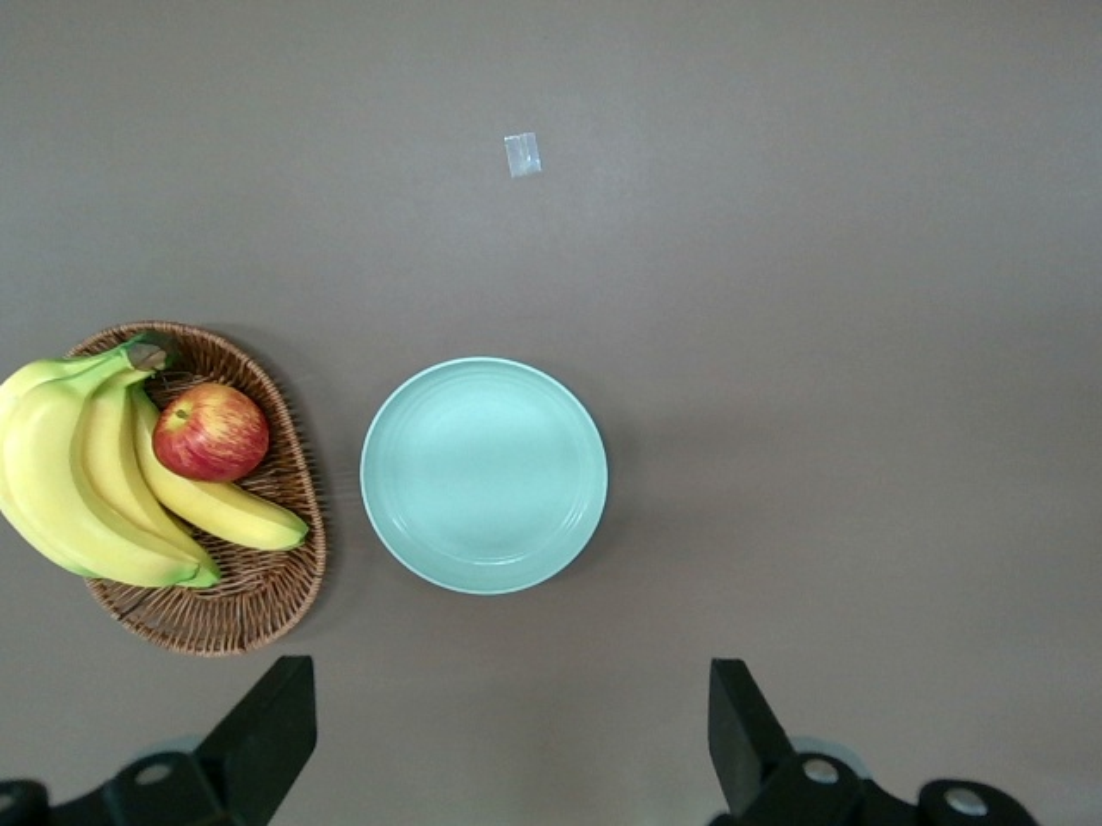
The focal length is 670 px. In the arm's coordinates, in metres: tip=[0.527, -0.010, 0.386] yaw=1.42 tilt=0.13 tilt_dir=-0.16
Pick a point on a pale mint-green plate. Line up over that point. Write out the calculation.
Pale mint-green plate: at (484, 465)
Spot straight below the gripper: (543, 395)
Error right in the picture ≈ -0.051 m
Error up in the picture ≈ -0.059 m
Picture right, in the arm's axes = (cos(yaw), sin(yaw)) = (cos(1.42), sin(1.42)) = (0.150, 0.989)
Picture up, in the arm's axes = (-sin(yaw), cos(yaw)) = (-0.989, 0.150)
Move = error right × picture right + error up × picture up = -0.051 × (0.150, 0.989) + (-0.059) × (-0.989, 0.150) = (0.051, -0.059) m
Target = tip + move = (0.527, -0.010) + (0.051, -0.059) = (0.578, -0.069) m
Length of the move = √(0.051² + (-0.059)²) = 0.078 m
Lined up to begin with (within 0.02 m)? 0.078 ≥ 0.02, so no
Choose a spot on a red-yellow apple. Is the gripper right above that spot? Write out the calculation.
Red-yellow apple: at (212, 431)
Spot straight below the gripper: (543, 395)
Error right in the picture ≈ -0.237 m
Error up in the picture ≈ -0.010 m
Picture right, in the arm's axes = (cos(yaw), sin(yaw)) = (cos(1.42), sin(1.42)) = (0.150, 0.989)
Picture up, in the arm's axes = (-sin(yaw), cos(yaw)) = (-0.989, 0.150)
Move = error right × picture right + error up × picture up = -0.237 × (0.150, 0.989) + (-0.010) × (-0.989, 0.150) = (-0.026, -0.236) m
Target = tip + move = (0.527, -0.010) + (-0.026, -0.236) = (0.501, -0.246) m
Length of the move = √((-0.026)² + (-0.236)²) = 0.237 m
Lined up (within 0.02 m)? 0.237 ≥ 0.02, so no
